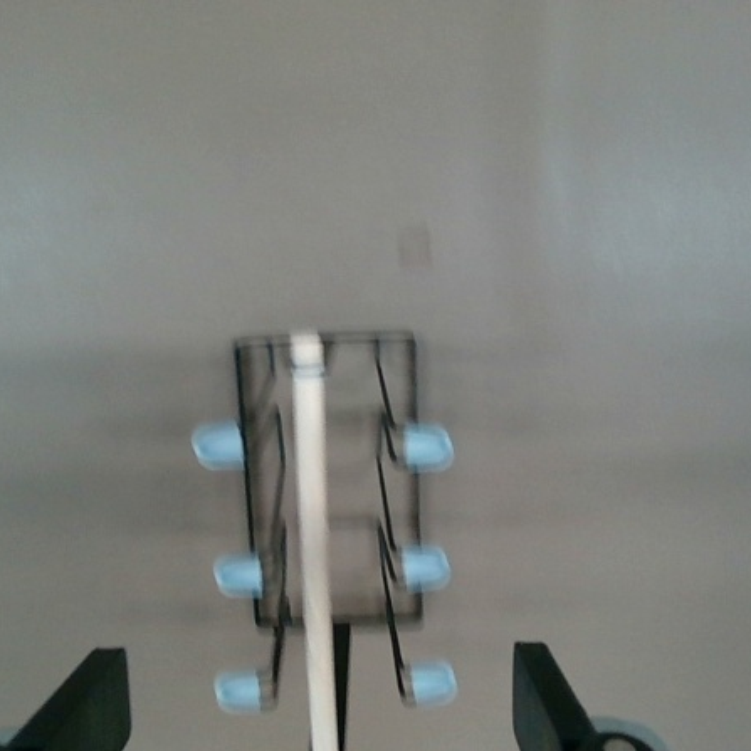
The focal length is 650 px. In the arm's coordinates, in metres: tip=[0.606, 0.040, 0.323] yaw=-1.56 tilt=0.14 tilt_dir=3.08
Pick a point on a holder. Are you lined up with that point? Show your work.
Holder: pixel (321, 521)
Where the gripper would land: (354, 397)
Offset right in the image: about -0.012 m
Offset up in the image: about -0.024 m
Image right, in the arm's axes = (cos(yaw), sin(yaw)) = (cos(-1.56), sin(-1.56)) = (0.011, -1.000)
Image up, in the arm's axes = (-sin(yaw), cos(yaw)) = (1.000, 0.011)
Move = offset right * image right + offset up * image up = -0.012 * (0.011, -1.000) + (-0.024) * (1.000, 0.011) = (-0.024, 0.012) m
Goal = tip + move = (0.606, 0.040) + (-0.024, 0.012) = (0.582, 0.052) m
Distance to move = sqrt((-0.024)^2 + 0.012^2) = 0.027 m
Lined up (within 0.02 m)? 0.027 >= 0.02, so no
